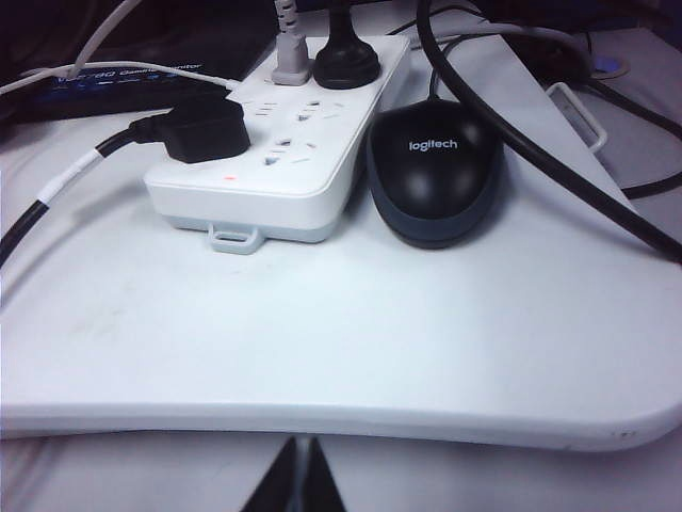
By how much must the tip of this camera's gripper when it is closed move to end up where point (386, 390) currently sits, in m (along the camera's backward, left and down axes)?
(-0.066, -0.022, 0.008)

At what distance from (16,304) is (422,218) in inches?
7.01

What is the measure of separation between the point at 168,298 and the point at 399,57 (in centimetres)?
20.5

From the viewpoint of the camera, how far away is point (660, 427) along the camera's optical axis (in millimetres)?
151

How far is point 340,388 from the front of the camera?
0.540ft

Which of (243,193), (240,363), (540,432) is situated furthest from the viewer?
(243,193)

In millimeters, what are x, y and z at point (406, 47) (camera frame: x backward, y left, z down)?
(-319, -39, -136)

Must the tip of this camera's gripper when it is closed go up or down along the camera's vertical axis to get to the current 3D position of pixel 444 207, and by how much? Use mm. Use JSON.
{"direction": "up", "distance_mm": 56}

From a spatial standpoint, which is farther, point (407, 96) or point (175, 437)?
point (407, 96)

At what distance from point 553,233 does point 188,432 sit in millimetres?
170

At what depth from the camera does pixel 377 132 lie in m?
0.22

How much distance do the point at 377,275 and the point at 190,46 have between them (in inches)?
12.50

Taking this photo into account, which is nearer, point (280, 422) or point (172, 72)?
point (280, 422)

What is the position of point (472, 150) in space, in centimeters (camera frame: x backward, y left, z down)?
(-20.6, -5.3, -4.4)

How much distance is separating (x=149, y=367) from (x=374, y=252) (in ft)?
0.33

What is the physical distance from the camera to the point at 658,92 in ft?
1.40

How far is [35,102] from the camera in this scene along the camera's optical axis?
13.96 inches

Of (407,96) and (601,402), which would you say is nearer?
(601,402)

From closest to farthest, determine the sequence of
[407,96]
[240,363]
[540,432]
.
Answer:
[540,432], [240,363], [407,96]

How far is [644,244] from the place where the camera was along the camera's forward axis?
0.656ft

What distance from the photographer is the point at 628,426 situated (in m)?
0.15

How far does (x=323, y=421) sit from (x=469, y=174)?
0.11 m

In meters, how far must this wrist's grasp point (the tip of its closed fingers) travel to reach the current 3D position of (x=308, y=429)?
0.07

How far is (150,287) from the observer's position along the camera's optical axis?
210 mm

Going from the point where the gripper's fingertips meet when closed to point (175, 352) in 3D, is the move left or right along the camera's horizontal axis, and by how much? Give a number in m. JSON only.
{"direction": "left", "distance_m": 0.056}

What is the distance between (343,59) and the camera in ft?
0.88

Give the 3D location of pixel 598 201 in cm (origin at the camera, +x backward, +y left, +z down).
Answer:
(-18.9, -9.7, -2.1)
